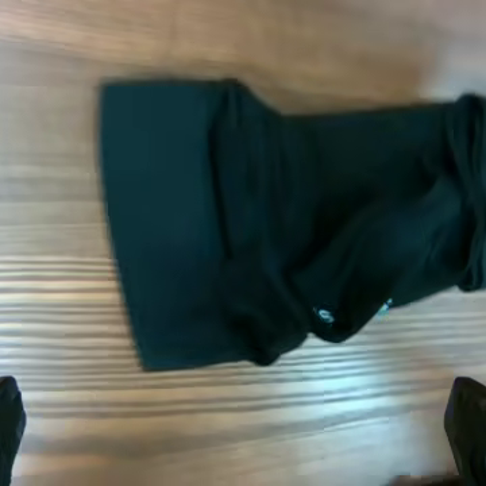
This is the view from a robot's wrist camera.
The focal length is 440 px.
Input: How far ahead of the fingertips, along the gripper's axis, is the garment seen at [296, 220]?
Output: 21.2 cm
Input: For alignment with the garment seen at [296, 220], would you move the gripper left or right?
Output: right
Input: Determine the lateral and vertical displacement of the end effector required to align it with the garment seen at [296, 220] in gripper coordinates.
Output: 4.1 cm right / 4.8 cm down
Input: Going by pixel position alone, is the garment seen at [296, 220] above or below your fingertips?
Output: above
